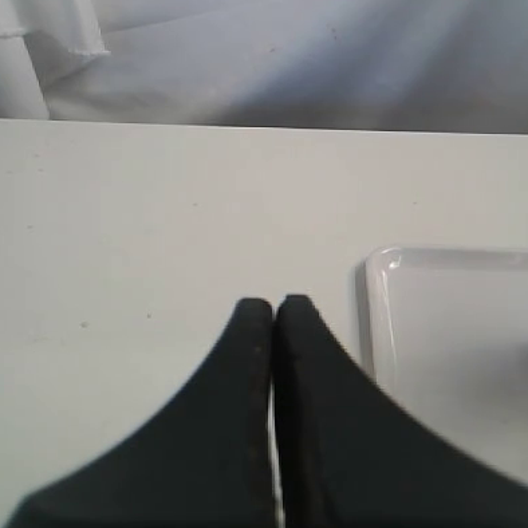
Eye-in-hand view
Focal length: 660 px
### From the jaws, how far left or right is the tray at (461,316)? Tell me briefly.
Probably 128 mm to the right.

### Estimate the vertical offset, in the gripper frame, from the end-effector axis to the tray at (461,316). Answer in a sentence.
It's 163 mm down.

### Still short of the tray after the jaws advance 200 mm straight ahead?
Yes

